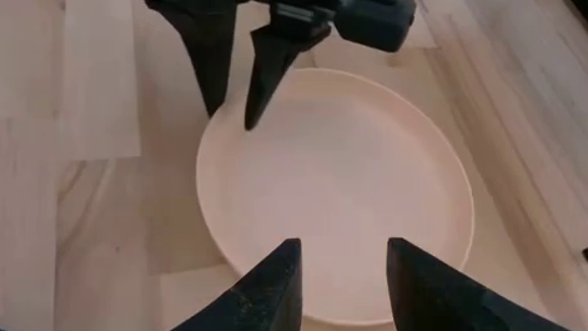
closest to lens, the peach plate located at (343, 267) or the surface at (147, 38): The peach plate located at (343, 267)
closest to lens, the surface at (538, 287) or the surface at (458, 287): The surface at (458, 287)
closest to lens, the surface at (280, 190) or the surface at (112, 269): The surface at (112, 269)
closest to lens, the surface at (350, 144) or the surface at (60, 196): The surface at (60, 196)
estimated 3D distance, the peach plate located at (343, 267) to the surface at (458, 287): 18 cm
